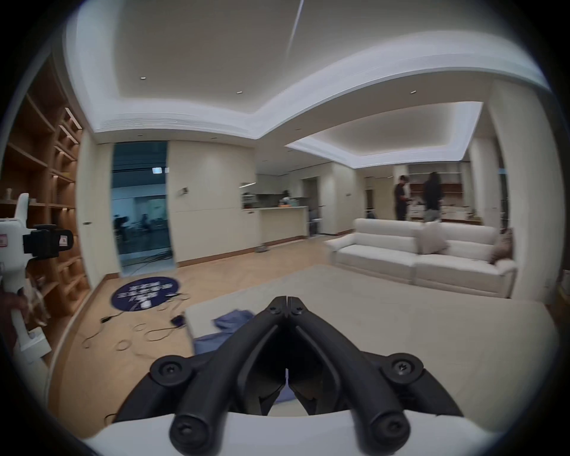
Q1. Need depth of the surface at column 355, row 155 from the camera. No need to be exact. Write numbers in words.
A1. Seventeen feet.

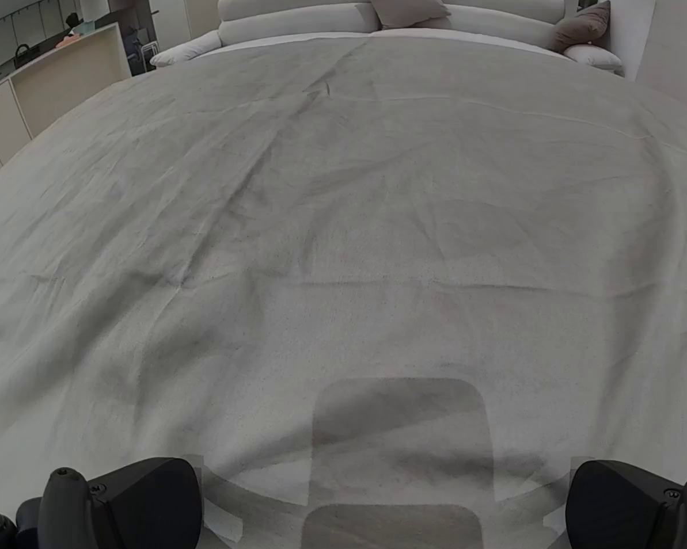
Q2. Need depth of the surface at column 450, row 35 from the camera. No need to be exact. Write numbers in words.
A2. Five feet.

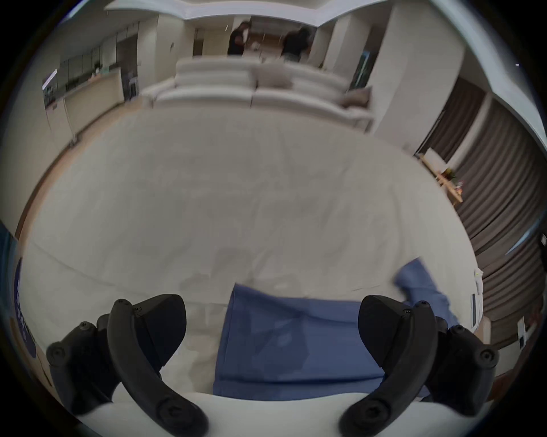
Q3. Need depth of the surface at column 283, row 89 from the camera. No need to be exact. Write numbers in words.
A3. Five feet.

